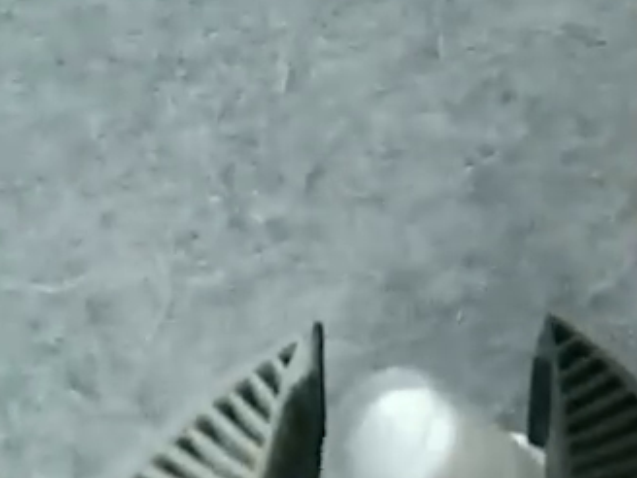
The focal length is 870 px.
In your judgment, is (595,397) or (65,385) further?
(65,385)

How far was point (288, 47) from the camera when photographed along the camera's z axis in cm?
36.0

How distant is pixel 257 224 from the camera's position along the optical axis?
0.325 m

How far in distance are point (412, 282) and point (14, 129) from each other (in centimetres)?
16.5

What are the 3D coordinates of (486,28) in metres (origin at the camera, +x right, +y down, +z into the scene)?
(0.069, -0.088, 0.358)

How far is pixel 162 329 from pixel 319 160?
3.34 inches

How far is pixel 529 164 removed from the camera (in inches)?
12.88

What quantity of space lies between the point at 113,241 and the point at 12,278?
0.118ft

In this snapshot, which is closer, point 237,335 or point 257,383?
point 257,383

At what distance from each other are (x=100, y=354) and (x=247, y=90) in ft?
0.381

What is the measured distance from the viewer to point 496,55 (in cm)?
35.1

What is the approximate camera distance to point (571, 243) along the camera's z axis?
310 mm

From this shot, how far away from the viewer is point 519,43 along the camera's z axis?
35.4 cm

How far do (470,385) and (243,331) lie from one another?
0.080 meters

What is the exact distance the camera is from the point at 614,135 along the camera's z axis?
0.332 m

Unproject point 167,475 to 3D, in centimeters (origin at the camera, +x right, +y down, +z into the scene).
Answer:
(-1.7, 2.7, 10.2)

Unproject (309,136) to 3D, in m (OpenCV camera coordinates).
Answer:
(-0.003, -0.039, 0.340)

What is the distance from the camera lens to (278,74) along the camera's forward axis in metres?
0.354

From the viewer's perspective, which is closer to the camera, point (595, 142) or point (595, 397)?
point (595, 397)

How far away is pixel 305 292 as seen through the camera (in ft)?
1.013

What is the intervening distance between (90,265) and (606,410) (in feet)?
0.818
